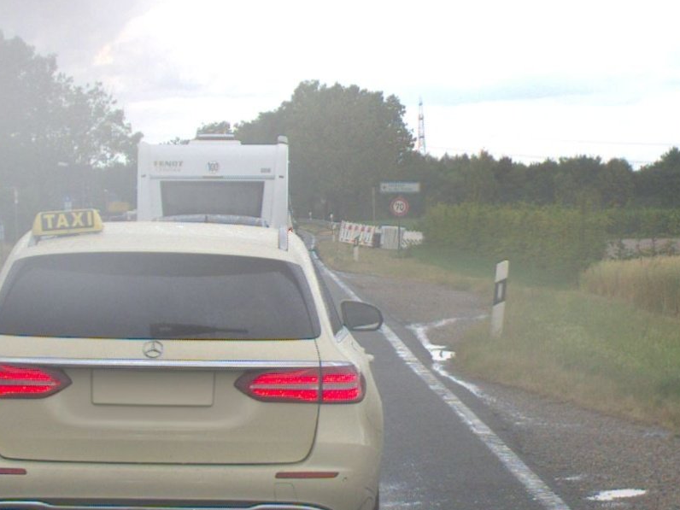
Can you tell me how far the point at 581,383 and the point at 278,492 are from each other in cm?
1391

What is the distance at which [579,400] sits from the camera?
23.5 m

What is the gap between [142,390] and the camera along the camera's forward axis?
10.9 metres

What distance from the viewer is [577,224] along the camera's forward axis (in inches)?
2921

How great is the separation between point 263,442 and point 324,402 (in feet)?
0.89

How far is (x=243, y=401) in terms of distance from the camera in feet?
35.6

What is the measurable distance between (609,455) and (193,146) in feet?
81.7

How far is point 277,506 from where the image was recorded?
10838 mm

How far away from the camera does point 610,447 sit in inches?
777

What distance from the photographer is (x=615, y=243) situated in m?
66.4

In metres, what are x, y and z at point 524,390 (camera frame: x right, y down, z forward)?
(1.58, 1.15, 25.05)

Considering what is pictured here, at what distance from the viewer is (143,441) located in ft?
35.6

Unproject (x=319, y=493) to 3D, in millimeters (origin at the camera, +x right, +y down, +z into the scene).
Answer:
(-76, 887, 10980)

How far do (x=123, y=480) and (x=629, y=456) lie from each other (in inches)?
346

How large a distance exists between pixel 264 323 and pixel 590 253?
59.7 metres

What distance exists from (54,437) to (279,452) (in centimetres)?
84

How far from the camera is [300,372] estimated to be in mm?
10917

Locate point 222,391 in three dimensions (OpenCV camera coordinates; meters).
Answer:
(-0.44, 0.51, 10.93)
